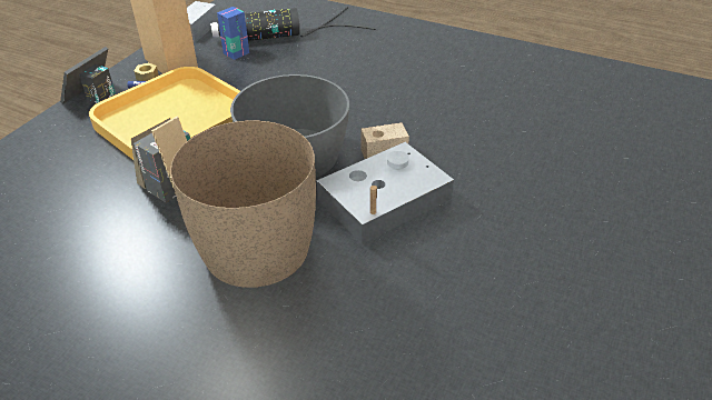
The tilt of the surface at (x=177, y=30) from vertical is 0 degrees.
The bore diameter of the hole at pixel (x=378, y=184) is 2.1 cm.
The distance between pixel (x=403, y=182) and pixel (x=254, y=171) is 22.2 cm.
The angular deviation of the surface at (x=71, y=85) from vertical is 28 degrees.
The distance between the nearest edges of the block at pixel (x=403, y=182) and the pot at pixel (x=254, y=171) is 4.4 cm.
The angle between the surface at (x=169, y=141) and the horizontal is 78 degrees.
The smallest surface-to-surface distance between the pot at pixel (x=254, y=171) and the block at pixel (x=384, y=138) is 16.6 cm.
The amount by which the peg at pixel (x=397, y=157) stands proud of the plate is 0.9 cm.
